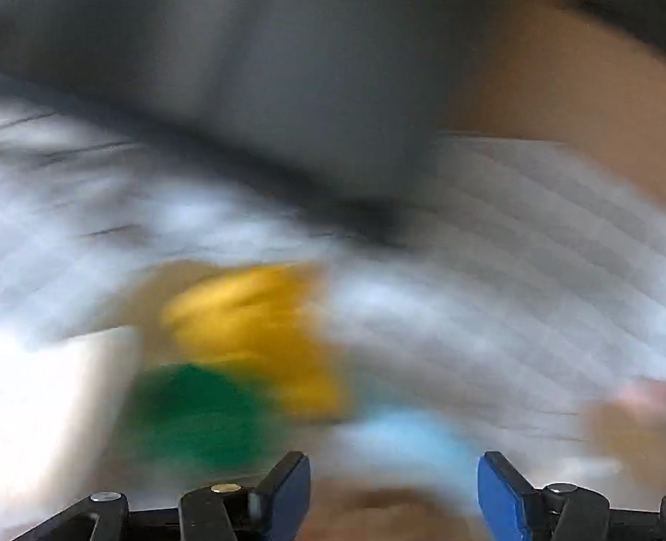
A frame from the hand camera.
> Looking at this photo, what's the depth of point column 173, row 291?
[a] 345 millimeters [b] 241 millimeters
a
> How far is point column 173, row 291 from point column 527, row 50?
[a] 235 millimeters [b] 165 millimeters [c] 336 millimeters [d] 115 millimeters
c
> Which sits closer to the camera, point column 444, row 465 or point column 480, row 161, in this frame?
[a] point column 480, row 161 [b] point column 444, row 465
b
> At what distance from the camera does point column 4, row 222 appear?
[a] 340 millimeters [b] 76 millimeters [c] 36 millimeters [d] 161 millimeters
a
